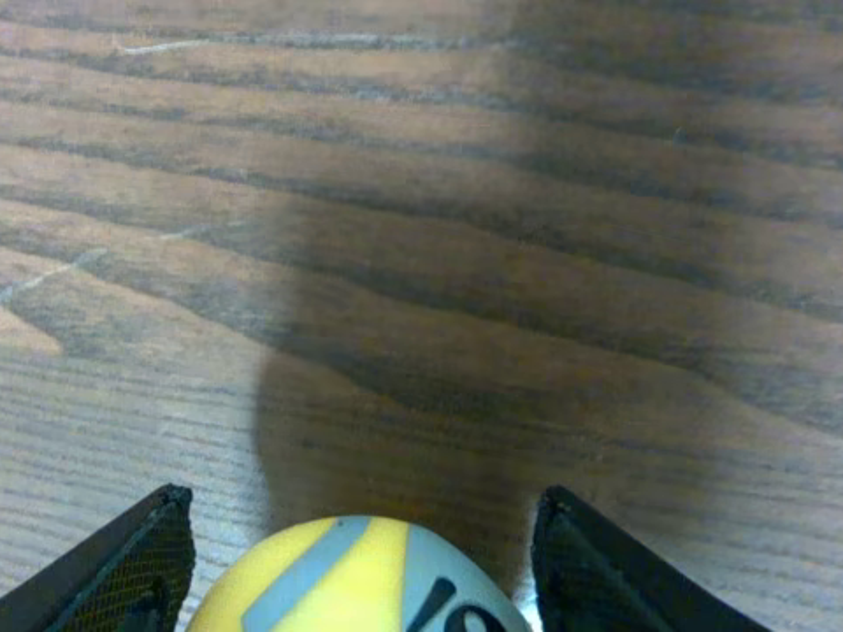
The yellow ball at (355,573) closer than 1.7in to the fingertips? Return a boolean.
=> True
